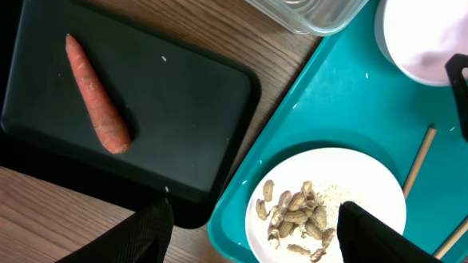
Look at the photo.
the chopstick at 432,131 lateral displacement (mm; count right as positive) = 200
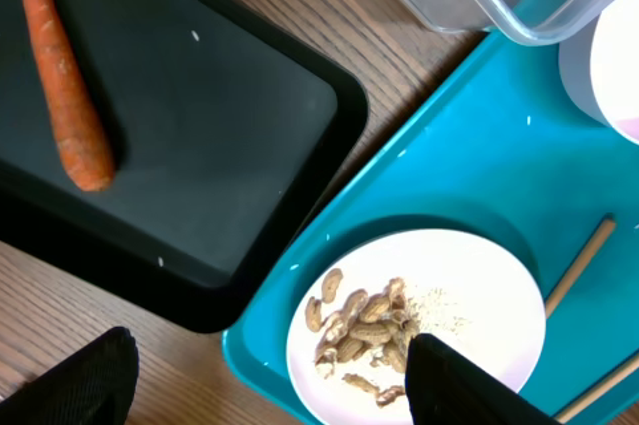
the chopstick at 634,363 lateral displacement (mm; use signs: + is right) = 289
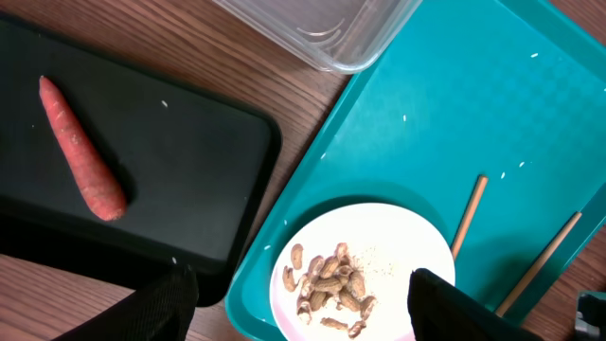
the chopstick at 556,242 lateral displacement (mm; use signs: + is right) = 272
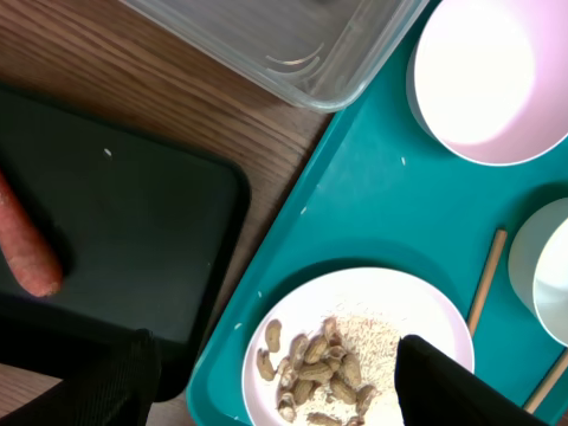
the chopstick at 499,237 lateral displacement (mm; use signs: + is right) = 175
